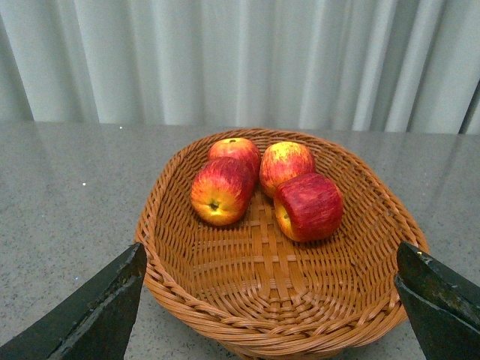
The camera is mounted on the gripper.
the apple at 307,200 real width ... 7.0 centimetres.
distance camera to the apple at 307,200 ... 28.3 centimetres.
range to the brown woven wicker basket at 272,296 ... 25.7 centimetres.
